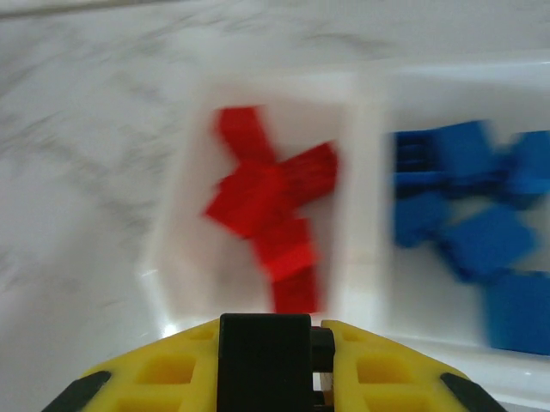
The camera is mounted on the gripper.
Prompt: Would you say the white translucent plastic bins seen at x=365, y=95 or the small black plastic brick seen at x=265, y=361 is farther from the camera?
a: the white translucent plastic bins
b: the small black plastic brick
Response: a

Prompt: how much farther is the point at x=54, y=271 compared to the point at x=530, y=274
a: 53 cm
b: 25 cm
c: 12 cm
Response: c

Prompt: The point at x=280, y=308 or the point at x=23, y=336, farther from camera?
a: the point at x=23, y=336
b: the point at x=280, y=308
Response: a

Prompt: What distance is the point at x=5, y=152 from the camera at?
a: 173 cm
b: 81 cm
c: 38 cm
d: 18 cm
Response: c

